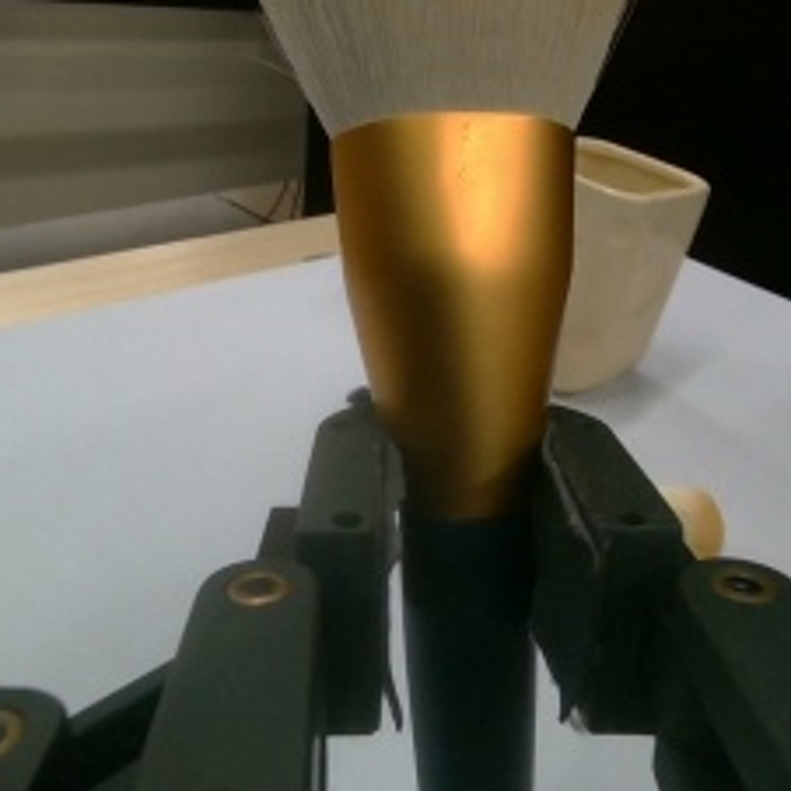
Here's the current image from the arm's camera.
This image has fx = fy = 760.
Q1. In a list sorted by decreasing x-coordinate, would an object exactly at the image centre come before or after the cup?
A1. after

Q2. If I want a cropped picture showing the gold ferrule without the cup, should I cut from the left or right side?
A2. right

